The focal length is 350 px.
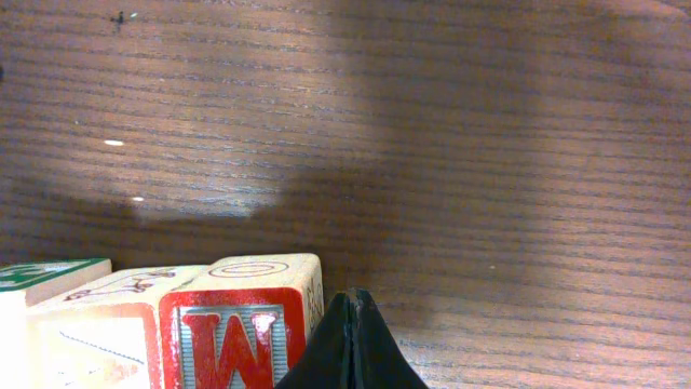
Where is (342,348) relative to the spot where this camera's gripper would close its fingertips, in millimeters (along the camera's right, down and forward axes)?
(0, -5, -29)

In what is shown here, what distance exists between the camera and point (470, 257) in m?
0.10

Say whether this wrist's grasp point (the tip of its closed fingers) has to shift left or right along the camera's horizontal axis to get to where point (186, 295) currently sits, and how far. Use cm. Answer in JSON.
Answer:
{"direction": "left", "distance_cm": 3.2}

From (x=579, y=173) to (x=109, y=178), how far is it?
13.8 centimetres

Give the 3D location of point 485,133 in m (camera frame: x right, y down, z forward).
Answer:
(0.042, -0.017, 0.102)

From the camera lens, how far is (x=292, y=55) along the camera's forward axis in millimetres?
101

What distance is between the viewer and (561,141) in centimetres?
10.2

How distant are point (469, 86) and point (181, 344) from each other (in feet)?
0.32

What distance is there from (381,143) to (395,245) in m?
0.03

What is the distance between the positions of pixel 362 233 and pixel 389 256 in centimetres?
1.0

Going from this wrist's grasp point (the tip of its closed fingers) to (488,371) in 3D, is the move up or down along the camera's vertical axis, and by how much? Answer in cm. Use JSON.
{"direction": "down", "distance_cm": 1.9}

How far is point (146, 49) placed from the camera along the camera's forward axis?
3.98 inches

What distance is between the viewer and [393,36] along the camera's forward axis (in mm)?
101

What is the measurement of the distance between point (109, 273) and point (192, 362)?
0.05 meters

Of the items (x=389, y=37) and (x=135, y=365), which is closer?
(x=135, y=365)

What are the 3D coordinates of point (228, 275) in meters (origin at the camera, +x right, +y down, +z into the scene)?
(-0.027, 0.020, 0.084)

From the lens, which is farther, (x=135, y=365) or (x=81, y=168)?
(x=81, y=168)

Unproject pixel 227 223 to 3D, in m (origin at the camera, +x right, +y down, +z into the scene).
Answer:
(-0.034, 0.009, 0.103)

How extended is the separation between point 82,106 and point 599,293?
16.2 centimetres

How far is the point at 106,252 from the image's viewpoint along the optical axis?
0.338 ft

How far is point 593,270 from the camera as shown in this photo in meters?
0.10

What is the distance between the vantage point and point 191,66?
0.332ft

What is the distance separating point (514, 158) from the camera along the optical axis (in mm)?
102

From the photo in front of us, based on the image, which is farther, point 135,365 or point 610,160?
point 610,160

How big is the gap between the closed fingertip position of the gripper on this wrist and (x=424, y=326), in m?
0.03
